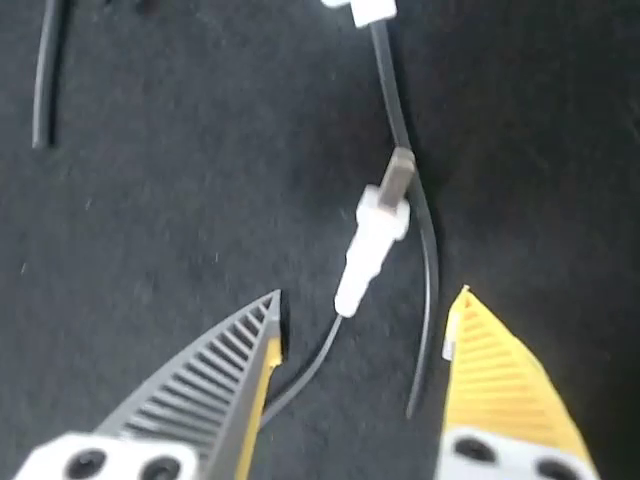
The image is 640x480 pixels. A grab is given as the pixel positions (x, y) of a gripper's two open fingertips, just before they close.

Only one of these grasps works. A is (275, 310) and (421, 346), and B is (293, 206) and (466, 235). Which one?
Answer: B

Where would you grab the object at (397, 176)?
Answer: [[317, 223], [432, 248]]

